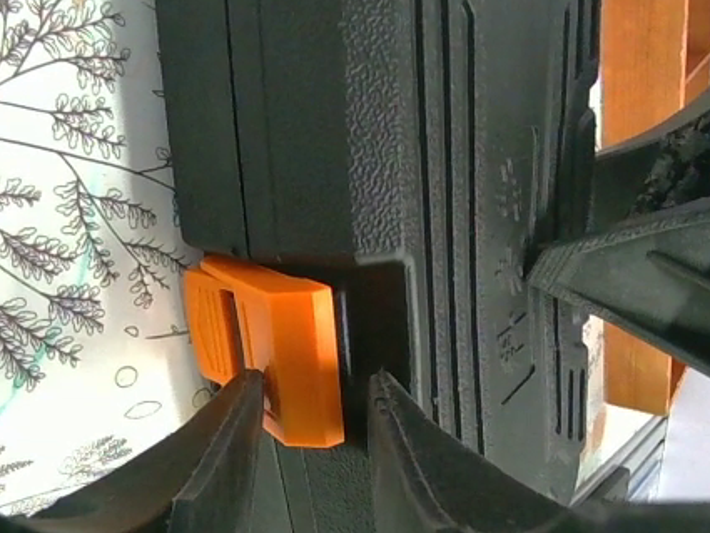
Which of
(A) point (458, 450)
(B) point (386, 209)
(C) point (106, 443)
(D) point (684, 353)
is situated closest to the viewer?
(A) point (458, 450)

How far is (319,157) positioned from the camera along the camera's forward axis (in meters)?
0.130

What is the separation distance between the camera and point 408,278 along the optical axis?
0.140m

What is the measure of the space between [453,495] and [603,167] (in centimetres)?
21.2

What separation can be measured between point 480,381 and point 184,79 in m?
0.109

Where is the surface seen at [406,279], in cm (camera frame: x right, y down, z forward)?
(1.1, 0.3, 13.9)

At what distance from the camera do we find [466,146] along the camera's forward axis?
0.528 ft

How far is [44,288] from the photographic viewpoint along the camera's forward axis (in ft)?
0.464

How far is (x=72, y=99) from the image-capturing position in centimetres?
14.3

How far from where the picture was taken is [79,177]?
14.6cm

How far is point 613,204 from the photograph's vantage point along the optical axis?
0.265 meters

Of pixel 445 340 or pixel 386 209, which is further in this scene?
pixel 445 340

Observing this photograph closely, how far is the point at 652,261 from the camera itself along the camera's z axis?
0.197 metres

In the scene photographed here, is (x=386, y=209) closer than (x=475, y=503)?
No

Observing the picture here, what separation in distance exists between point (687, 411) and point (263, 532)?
0.725 metres

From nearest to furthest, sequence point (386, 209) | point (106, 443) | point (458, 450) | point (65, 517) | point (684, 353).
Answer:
point (65, 517)
point (458, 450)
point (386, 209)
point (106, 443)
point (684, 353)

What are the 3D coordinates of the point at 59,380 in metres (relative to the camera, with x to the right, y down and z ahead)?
(-0.069, 0.026, 0.146)

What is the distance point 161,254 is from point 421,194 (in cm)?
7.0

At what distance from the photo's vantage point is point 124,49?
0.152 metres

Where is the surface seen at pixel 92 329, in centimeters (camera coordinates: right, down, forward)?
(-6.3, 1.5, 15.2)

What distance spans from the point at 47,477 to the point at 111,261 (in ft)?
0.173

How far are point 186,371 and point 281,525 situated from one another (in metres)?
0.051
